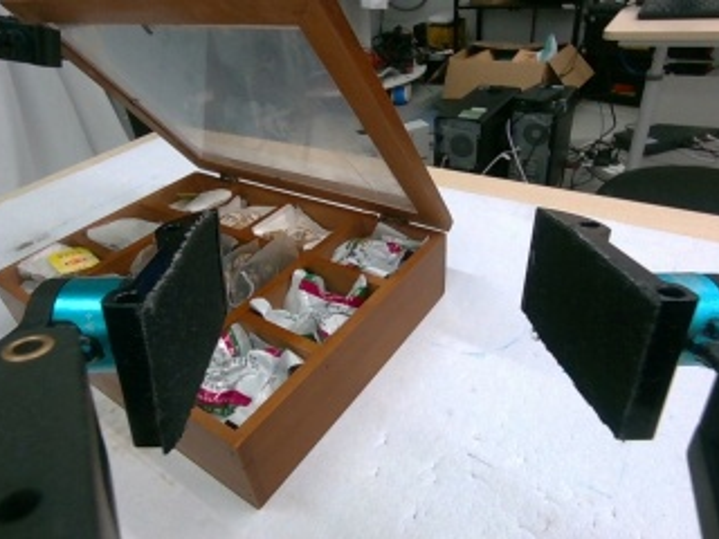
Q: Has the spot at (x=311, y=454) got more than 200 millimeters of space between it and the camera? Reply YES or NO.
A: YES.
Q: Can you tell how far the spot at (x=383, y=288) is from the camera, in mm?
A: Looks like 282 millimeters.
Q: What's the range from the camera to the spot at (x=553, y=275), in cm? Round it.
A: The spot at (x=553, y=275) sits about 10 centimeters away.
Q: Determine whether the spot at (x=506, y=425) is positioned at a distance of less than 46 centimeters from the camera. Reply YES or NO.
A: YES.
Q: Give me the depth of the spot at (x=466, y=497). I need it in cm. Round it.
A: It's roughly 23 centimeters from the lens.
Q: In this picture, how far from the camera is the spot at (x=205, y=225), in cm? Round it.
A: 10 centimeters from the camera.
